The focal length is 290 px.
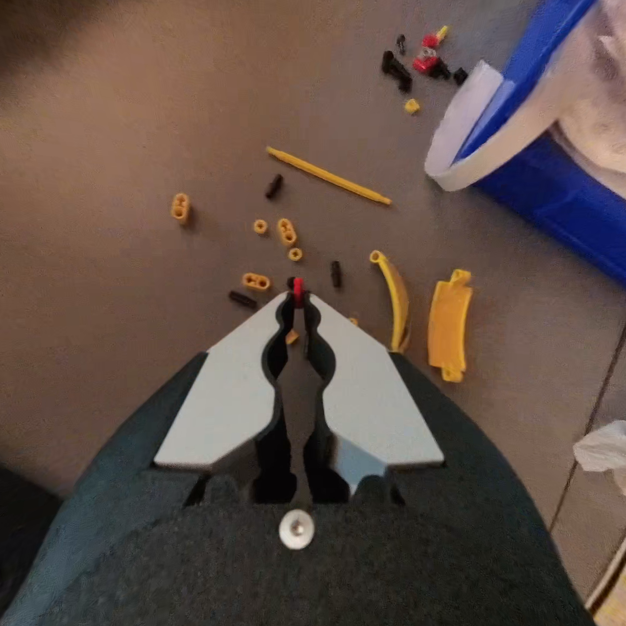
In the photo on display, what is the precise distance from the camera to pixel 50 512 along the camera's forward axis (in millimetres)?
129

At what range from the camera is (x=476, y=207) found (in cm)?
22.1

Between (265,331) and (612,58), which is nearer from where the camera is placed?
(265,331)

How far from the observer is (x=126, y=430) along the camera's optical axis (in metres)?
0.068

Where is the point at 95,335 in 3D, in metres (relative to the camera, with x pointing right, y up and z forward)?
(-0.119, -0.012, 0.154)

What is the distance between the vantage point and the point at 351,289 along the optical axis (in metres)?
0.190

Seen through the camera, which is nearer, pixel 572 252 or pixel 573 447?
pixel 573 447

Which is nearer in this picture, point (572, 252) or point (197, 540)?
point (197, 540)

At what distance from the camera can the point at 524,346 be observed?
0.686ft

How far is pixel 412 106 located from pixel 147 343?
0.241 metres

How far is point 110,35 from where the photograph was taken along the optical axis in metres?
0.185

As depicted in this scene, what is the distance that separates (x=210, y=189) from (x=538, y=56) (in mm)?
173

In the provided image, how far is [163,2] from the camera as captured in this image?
0.197m

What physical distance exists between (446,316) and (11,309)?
0.249m

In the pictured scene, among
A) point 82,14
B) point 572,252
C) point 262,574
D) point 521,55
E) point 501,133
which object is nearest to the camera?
point 262,574

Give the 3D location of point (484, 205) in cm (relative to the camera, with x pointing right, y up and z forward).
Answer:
(12.4, 7.7, 22.3)

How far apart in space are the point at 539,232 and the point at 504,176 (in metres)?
0.066

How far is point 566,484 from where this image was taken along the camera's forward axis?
0.197 m

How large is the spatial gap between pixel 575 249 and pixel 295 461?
235 millimetres

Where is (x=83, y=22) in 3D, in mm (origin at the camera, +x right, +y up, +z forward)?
(-141, 177, 183)

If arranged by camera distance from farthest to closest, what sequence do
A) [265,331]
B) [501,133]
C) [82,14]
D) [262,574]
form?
[82,14] → [501,133] → [265,331] → [262,574]

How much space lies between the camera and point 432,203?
213 millimetres

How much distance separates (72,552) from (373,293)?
17.4cm
